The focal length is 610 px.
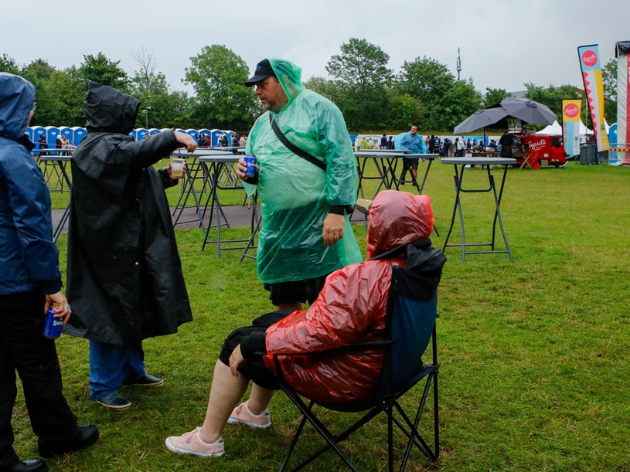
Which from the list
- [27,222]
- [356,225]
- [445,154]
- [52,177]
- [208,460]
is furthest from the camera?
[445,154]

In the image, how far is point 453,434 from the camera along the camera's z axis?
9.73ft

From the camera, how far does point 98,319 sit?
2945 millimetres

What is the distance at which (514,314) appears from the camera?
193 inches

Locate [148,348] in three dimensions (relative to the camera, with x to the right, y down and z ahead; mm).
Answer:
(-1125, 755, 4091)

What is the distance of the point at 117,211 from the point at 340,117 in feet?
3.98

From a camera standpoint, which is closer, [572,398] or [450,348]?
[572,398]

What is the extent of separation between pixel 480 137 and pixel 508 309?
49.7m

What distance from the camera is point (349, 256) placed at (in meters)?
3.27

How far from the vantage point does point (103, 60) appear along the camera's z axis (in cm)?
5837

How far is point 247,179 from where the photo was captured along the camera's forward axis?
3.22 meters

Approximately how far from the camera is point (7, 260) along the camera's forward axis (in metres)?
2.34

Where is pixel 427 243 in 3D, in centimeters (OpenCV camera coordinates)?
(41, 3, 225)

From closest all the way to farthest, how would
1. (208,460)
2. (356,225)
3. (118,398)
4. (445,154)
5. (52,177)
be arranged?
(208,460)
(118,398)
(356,225)
(52,177)
(445,154)

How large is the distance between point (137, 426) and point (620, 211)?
396 inches

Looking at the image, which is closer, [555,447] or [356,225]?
[555,447]

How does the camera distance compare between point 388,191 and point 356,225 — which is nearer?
point 388,191

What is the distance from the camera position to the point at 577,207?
11.4m

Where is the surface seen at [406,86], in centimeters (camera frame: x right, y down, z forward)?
(1091, -1790, 7366)

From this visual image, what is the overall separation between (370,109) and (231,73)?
16.7 m

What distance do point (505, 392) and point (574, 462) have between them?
0.74 meters

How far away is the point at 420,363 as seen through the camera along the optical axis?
2588 millimetres

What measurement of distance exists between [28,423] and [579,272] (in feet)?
17.3
